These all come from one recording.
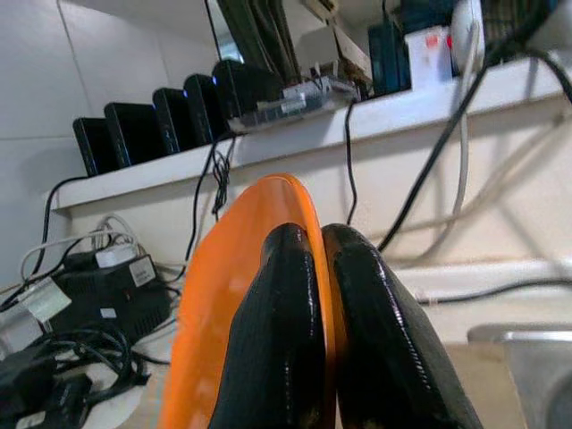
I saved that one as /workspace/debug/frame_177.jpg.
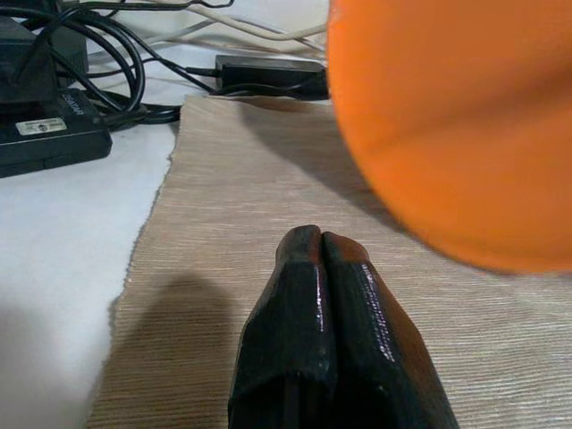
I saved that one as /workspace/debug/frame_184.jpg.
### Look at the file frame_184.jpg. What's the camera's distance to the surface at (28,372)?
12.5cm

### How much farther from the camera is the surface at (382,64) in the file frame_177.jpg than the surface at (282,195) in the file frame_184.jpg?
20.1cm

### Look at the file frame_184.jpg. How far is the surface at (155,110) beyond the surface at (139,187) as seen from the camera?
8.8cm

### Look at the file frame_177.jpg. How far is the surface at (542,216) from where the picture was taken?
38.0cm

